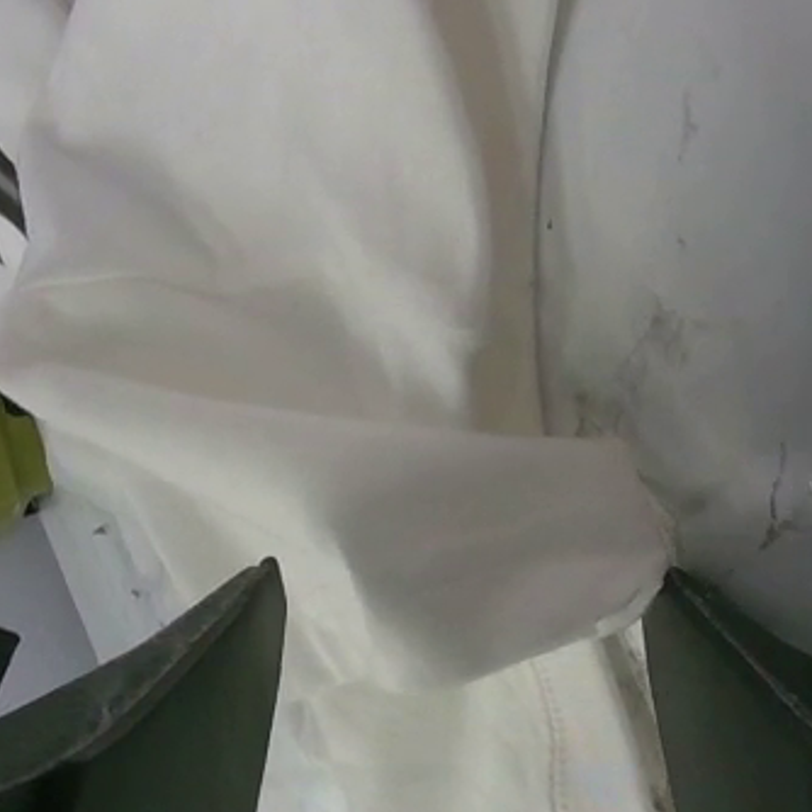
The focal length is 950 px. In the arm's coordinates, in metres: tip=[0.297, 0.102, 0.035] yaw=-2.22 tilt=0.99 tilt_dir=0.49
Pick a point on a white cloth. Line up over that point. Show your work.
White cloth: pixel (263, 312)
Going straight down, the gripper lands at: (464, 586)
Offset right in the image ≈ -0.079 m
Offset up in the image ≈ 0.021 m
Image right, in the arm's axes = (cos(yaw), sin(yaw)) = (cos(-2.22), sin(-2.22)) = (-0.605, -0.797)
Image up, in the arm's axes = (-sin(yaw), cos(yaw)) = (0.797, -0.605)
Move = offset right × image right + offset up × image up = -0.079 × (-0.605, -0.797) + 0.021 × (0.797, -0.605) = (0.065, 0.050) m
Target = tip + move = (0.297, 0.102) + (0.065, 0.050) = (0.362, 0.152) m
Length of the move = √(0.065² + 0.050²) = 0.082 m
Lined up already (within 0.02 m)? 0.082 ≥ 0.02, so no
